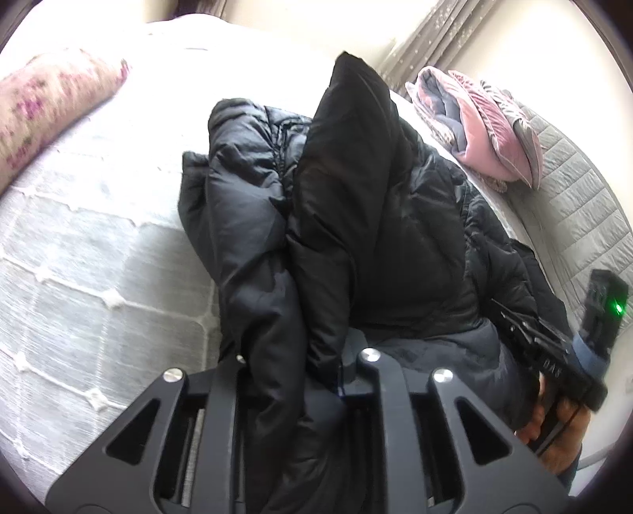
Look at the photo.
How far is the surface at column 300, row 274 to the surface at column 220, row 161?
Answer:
Just about 6.9 centimetres.
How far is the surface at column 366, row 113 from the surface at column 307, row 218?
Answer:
Just about 5.3 centimetres.
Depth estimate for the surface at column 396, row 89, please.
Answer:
Estimated at 191.6 centimetres.
